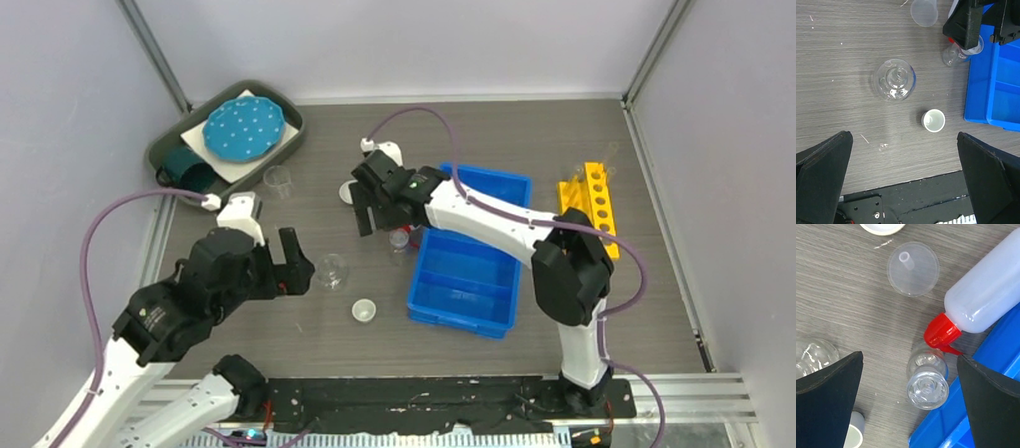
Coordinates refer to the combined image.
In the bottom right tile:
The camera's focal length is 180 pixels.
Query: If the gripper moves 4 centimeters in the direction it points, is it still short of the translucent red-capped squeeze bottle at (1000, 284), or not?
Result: yes
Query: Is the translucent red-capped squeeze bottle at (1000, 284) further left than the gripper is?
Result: no
